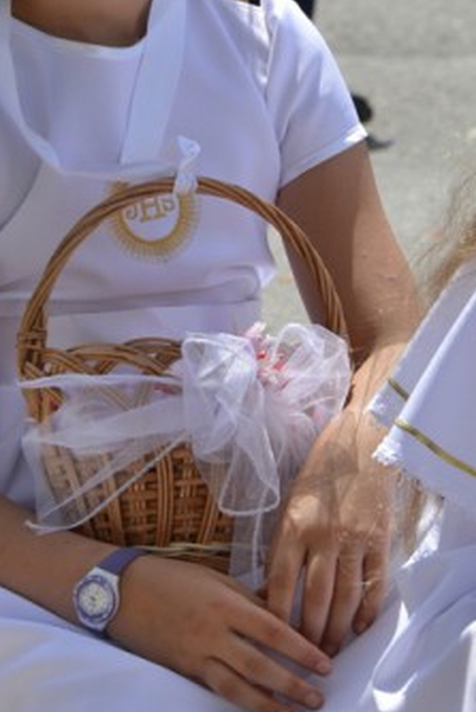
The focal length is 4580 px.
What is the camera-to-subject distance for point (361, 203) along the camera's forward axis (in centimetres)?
554

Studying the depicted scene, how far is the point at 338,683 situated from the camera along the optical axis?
4692mm

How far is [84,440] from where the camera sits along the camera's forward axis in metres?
4.79

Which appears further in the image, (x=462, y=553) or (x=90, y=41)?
(x=90, y=41)

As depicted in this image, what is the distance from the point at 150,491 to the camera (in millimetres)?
4857

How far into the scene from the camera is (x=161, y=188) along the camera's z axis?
494cm

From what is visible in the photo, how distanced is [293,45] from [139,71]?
0.93ft

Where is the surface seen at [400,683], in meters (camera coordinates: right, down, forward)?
(0.15, 0.30, 4.18)

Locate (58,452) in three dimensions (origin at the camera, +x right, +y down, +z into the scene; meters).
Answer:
(-0.19, 0.10, 4.83)

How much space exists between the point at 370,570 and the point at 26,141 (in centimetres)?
72

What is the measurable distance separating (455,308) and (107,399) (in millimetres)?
736

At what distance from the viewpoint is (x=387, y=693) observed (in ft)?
13.8

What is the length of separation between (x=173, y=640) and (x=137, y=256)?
685 mm

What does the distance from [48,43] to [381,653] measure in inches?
40.5

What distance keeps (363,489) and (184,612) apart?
281 millimetres

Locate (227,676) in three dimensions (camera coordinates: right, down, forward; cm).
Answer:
(-1, 33, 466)

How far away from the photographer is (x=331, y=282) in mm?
5126

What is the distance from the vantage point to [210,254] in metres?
5.33

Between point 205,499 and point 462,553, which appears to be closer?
point 462,553

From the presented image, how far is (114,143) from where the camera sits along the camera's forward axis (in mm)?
5350

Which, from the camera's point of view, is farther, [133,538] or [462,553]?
[133,538]
